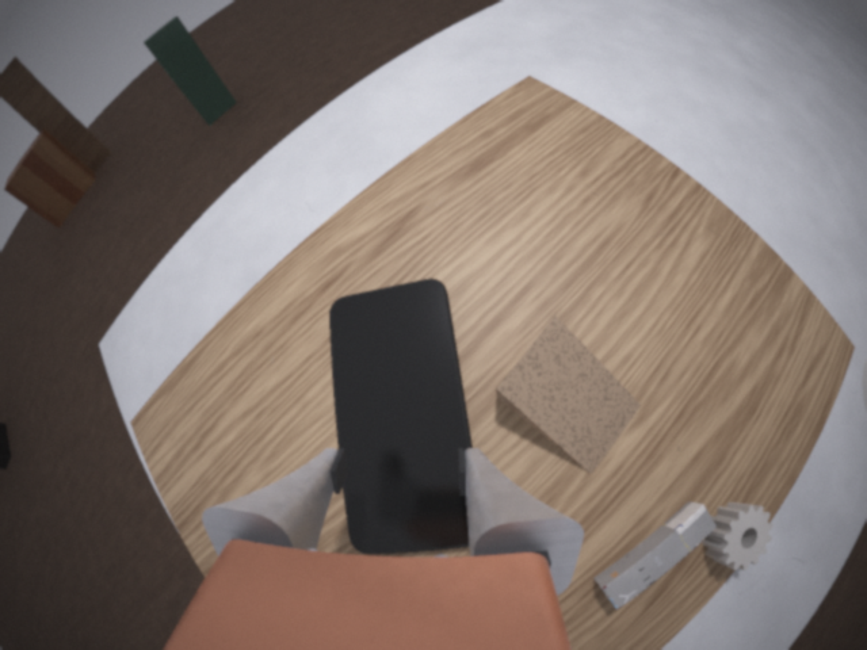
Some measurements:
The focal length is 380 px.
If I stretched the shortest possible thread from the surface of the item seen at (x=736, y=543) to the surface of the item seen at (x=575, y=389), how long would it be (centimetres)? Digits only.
7.6
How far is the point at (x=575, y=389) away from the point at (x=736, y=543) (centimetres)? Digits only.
12.4
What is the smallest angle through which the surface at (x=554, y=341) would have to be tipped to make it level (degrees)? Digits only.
23
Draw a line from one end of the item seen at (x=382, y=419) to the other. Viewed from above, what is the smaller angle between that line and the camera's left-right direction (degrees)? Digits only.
82
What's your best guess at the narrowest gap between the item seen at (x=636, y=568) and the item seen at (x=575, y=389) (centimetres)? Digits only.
4.9
